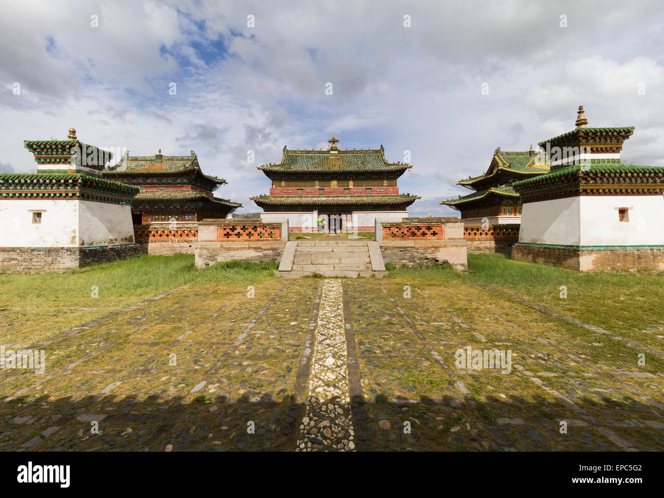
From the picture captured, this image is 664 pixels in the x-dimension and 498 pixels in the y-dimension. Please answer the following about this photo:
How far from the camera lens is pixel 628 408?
2845 mm

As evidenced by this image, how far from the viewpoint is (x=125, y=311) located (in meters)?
6.17

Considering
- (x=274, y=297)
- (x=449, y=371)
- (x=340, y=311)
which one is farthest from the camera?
(x=274, y=297)

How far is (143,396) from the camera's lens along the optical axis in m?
3.02

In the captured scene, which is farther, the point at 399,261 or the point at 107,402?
the point at 399,261

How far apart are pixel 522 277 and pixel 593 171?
19.0ft

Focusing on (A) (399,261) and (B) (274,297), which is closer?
(B) (274,297)

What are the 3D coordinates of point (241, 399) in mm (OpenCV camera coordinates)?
(-1004, 1669, 2969)

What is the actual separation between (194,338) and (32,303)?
5.83 metres

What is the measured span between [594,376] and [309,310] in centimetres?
481

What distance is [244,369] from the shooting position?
3632 mm

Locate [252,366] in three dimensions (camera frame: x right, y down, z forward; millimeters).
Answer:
(-1090, 1623, 3691)

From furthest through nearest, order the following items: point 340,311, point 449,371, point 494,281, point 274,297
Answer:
point 494,281, point 274,297, point 340,311, point 449,371

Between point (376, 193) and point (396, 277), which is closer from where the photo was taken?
point (396, 277)

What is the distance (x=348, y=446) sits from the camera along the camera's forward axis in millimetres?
2249

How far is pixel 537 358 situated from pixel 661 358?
5.94 feet

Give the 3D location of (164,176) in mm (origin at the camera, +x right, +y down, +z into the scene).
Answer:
(-15352, -6594, 24486)

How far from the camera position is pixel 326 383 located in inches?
129

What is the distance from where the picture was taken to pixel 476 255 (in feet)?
52.5

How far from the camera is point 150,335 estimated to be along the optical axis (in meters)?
4.77

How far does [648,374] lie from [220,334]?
6295 mm

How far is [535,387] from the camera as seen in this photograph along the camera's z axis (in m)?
3.22

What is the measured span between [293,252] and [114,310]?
20.9 ft
